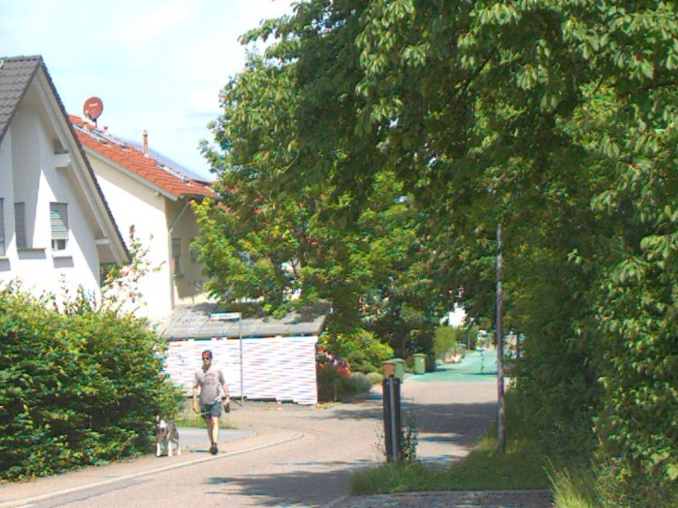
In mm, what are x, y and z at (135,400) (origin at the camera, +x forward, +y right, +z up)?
(25822, -3539, -2427)

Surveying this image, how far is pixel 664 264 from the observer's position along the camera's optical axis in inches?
473

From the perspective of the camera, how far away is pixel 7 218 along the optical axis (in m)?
31.3

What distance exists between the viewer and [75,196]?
36.1 meters

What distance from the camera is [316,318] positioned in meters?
48.6

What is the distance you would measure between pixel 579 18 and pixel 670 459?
3.26 metres

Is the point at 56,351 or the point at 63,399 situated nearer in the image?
the point at 56,351

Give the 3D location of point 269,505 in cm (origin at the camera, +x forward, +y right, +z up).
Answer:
(1591, -74, -256)

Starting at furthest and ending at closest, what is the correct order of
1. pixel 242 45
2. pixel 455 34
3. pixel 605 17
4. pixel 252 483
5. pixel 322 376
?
pixel 322 376
pixel 252 483
pixel 242 45
pixel 455 34
pixel 605 17

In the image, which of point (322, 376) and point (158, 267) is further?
point (322, 376)

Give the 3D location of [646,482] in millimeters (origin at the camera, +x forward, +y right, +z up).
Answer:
(11927, 2386, -1707)

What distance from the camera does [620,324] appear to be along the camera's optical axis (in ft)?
39.6

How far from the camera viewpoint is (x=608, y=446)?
41.7 feet

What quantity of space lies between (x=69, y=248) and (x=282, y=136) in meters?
19.2

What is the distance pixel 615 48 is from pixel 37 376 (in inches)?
420

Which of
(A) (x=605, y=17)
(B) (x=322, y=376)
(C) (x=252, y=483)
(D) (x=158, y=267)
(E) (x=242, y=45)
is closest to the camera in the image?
(A) (x=605, y=17)

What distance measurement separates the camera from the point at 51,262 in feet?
111

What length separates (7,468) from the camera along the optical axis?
19710 mm

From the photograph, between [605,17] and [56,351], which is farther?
[56,351]

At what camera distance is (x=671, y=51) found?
11.9 m

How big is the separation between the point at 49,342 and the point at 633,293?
10657mm

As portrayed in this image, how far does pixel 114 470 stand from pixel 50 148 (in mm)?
14336

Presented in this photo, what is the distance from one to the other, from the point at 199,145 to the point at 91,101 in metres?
9.82
